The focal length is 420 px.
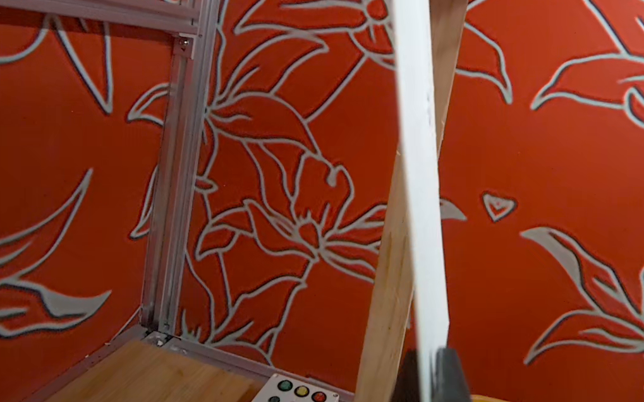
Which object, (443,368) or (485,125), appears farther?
(485,125)

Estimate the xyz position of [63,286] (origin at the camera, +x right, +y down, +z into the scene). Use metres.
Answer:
(-0.272, 0.080, 0.582)

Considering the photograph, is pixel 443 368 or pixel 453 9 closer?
pixel 443 368

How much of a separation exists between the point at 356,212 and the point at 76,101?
32.8cm

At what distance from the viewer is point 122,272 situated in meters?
0.659

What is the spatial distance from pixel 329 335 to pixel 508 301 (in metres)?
0.257

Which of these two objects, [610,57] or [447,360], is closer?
[447,360]

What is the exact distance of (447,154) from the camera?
52.6 centimetres

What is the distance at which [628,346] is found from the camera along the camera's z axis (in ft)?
1.621

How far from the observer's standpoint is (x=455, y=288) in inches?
22.31

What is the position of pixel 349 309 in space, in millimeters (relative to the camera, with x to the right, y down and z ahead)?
(45, 139, 634)

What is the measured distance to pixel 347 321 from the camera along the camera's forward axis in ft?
2.094

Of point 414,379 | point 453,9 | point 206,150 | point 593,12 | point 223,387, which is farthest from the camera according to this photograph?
point 206,150

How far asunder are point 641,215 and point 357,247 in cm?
36.8

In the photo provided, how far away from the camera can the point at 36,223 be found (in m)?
0.527

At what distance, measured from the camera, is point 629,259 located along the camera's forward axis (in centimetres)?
46.7

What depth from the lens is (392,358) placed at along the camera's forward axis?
0.314m

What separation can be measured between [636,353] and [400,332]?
1.312ft

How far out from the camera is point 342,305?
0.636 metres

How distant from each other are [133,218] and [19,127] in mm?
193

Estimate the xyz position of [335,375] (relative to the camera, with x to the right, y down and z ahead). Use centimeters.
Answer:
(2.9, 22.8, 66.5)

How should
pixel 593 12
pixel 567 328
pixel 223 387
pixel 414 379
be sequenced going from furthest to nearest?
pixel 223 387 > pixel 567 328 > pixel 593 12 > pixel 414 379

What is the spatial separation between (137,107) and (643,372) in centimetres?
70.7
